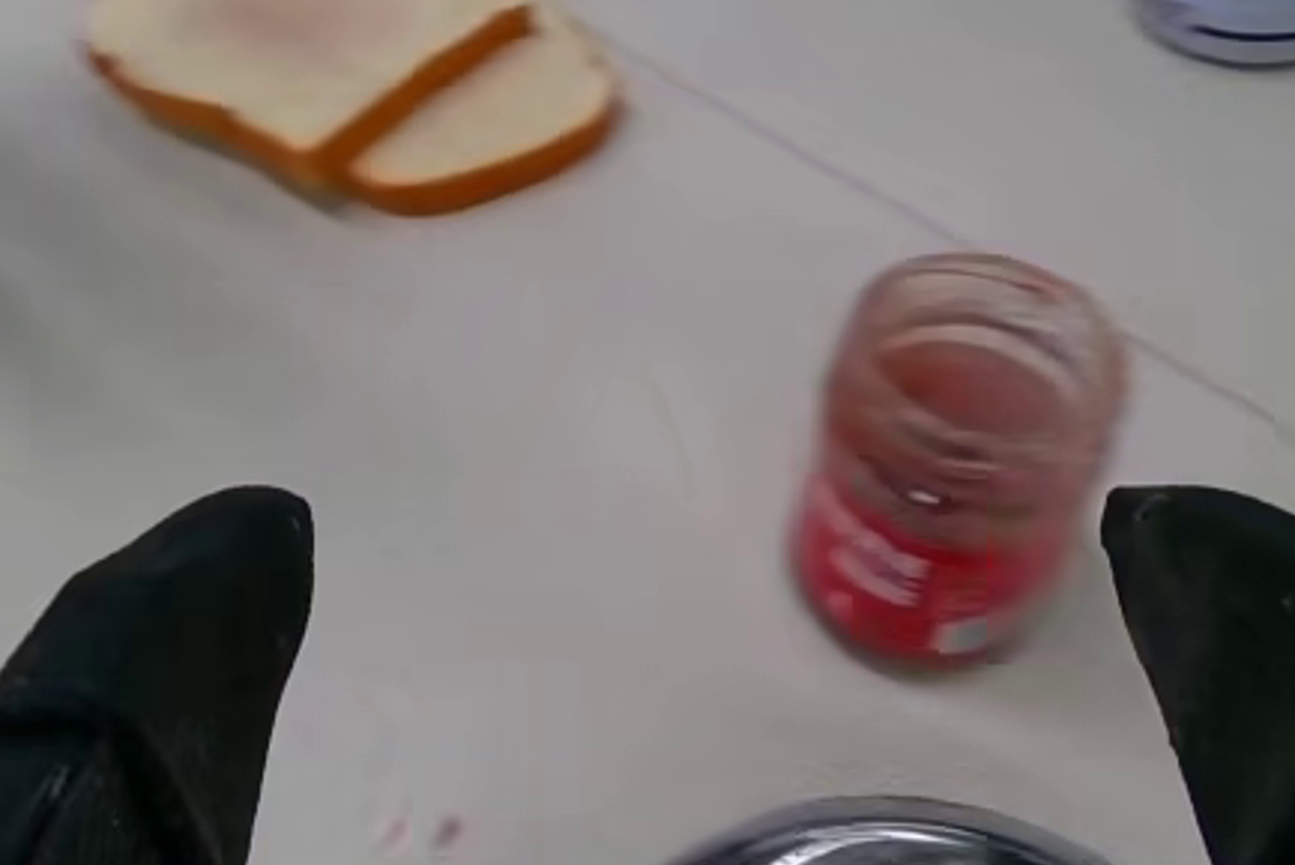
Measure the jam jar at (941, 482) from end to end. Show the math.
Real size ≈ 9.1 cm
Endpoints: (875, 660), (1023, 265)
Apparent size = √((1023 − 875)² + (660 − 265)²) = 422 px
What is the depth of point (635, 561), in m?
0.284
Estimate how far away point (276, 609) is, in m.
0.094
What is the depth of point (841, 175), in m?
0.373
